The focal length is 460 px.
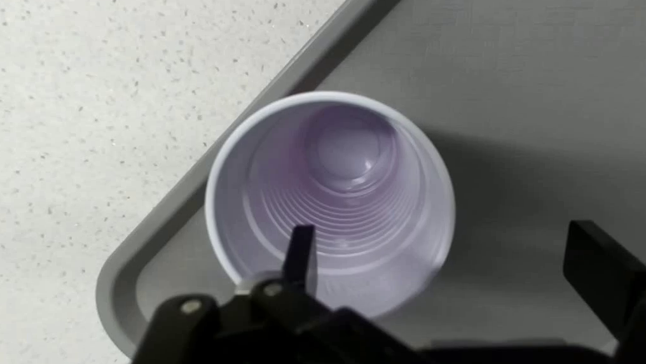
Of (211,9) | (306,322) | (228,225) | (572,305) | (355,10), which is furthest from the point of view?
(572,305)

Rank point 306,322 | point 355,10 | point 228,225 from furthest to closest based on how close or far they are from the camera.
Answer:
1. point 355,10
2. point 228,225
3. point 306,322

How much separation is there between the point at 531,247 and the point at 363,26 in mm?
175

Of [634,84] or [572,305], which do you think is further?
[572,305]

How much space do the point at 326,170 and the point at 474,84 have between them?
0.101 meters

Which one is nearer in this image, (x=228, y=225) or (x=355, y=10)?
(x=228, y=225)

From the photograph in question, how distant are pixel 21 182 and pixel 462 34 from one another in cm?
29.4

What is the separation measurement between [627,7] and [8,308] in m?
0.447

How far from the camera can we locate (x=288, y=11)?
26.7 centimetres

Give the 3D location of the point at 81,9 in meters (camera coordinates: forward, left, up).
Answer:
(0.279, 0.139, 0.099)

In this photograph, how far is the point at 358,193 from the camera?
0.276 m

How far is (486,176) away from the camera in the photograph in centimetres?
28.2

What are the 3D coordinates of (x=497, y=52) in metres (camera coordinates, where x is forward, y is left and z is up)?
(0.260, -0.100, 0.074)

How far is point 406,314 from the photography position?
31.8cm

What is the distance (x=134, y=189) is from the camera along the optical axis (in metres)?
0.311

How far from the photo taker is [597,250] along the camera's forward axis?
5.26 inches

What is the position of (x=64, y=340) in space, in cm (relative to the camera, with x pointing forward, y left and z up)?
(35.5, 19.0, -11.7)

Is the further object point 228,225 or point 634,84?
point 634,84

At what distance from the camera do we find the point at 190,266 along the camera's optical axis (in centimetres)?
32.1

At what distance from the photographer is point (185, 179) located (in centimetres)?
28.6

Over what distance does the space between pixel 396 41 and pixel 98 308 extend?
0.856ft

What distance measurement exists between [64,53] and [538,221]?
0.307 metres

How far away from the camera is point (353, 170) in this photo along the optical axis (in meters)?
0.286
